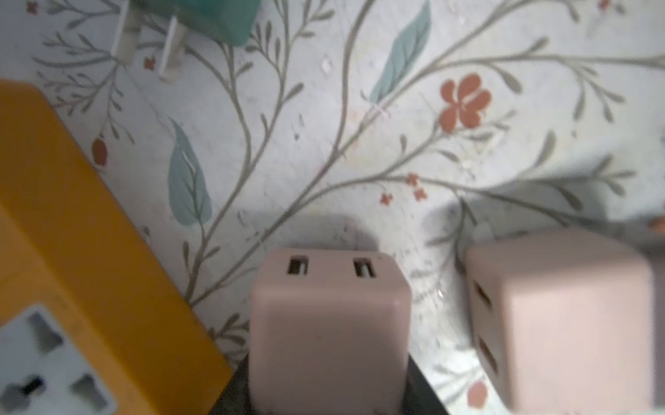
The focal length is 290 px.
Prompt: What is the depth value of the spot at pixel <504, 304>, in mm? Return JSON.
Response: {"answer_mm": 73}

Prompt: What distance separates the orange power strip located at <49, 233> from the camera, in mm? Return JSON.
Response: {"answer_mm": 76}

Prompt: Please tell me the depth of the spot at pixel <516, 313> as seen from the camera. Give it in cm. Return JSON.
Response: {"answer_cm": 7.3}

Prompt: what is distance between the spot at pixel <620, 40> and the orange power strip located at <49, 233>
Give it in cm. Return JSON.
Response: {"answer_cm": 16.4}

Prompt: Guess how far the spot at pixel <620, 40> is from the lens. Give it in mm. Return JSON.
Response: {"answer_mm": 80}

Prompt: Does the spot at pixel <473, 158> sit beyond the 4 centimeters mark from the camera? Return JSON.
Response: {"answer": true}

